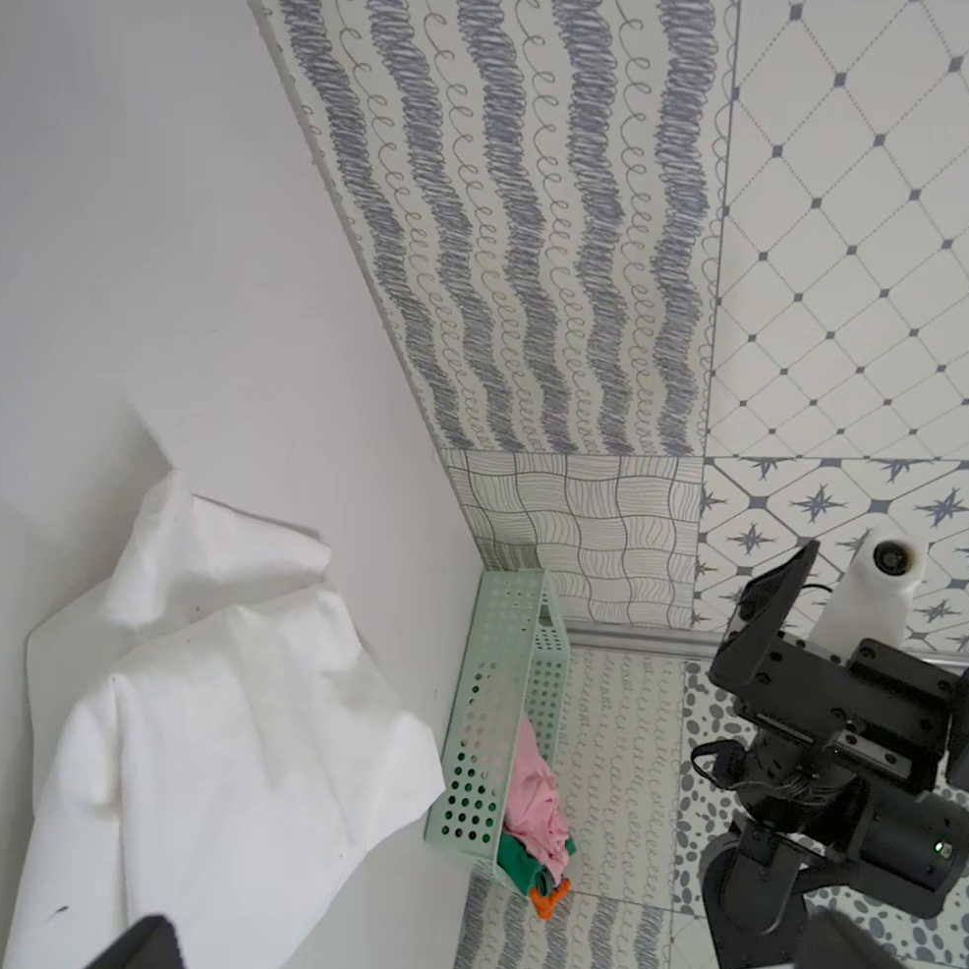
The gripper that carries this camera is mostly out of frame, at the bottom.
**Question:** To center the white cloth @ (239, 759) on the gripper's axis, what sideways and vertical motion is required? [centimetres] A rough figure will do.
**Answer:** left: 12, down: 12

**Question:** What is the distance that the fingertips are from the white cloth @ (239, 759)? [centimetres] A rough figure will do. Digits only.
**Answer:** 25

